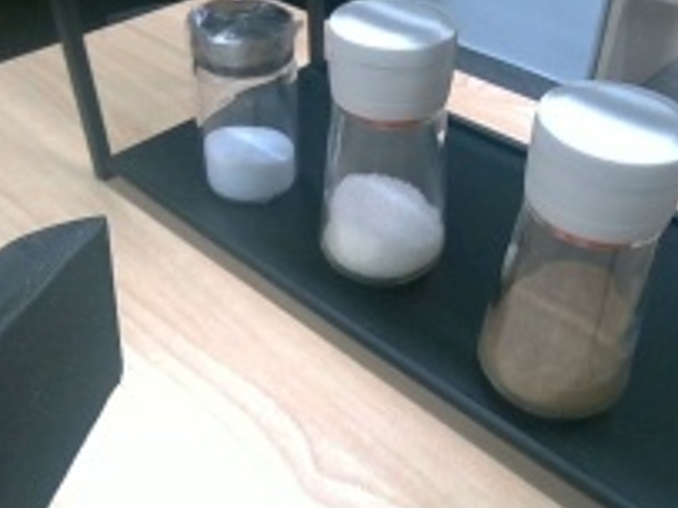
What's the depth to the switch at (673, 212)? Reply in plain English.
This image doesn't seem to have a switch in it.
Locate a white-grain jar and estimate the distance from the camera (mm).
(385, 142), 335mm
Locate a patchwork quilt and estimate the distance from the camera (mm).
I'd need a view that shows the patchwork quilt, and this one doesn't.
Where in the image can you see a metal-capped jar?
(245, 101)
